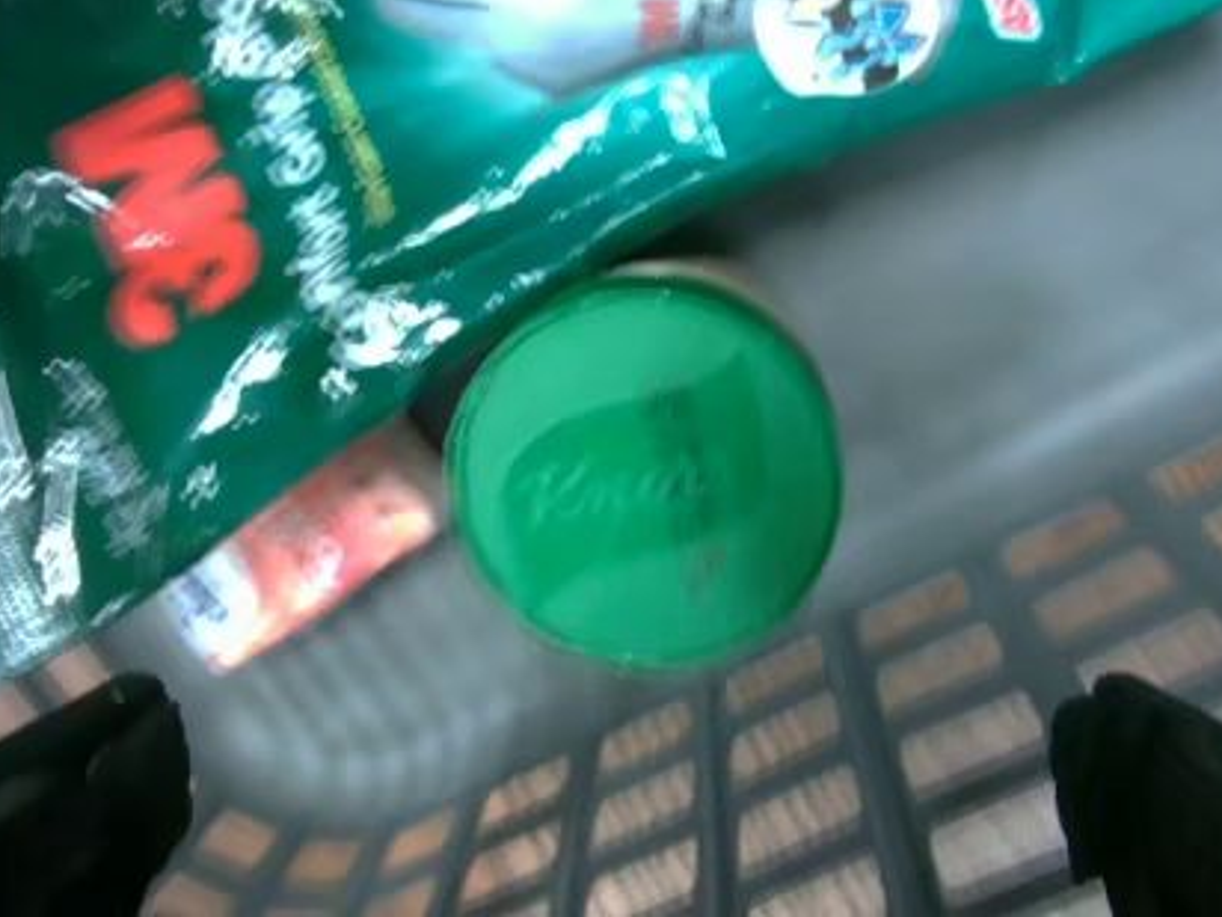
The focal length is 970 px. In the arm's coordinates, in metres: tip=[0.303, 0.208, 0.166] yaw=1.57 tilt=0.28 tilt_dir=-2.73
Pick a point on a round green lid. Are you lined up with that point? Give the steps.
Round green lid: at (642, 440)
Where the gripper would land: (673, 510)
Offset right in the image ≈ -0.006 m
Offset up in the image ≈ 0.011 m
Image right, in the arm's axes = (cos(yaw), sin(yaw)) = (cos(1.57), sin(1.57)) = (0.001, 1.000)
Image up, in the arm's axes = (-sin(yaw), cos(yaw)) = (-1.000, 0.001)
Move = offset right × image right + offset up × image up = -0.006 × (0.001, 1.000) + 0.011 × (-1.000, 0.001) = (-0.011, -0.006) m
New position = tip + move = (0.303, 0.208) + (-0.011, -0.006) = (0.292, 0.202) m
Length of the move = √((-0.011)² + (-0.006)²) = 0.013 m
Lined up (within 0.02 m)? 0.013 < 0.02, so yes
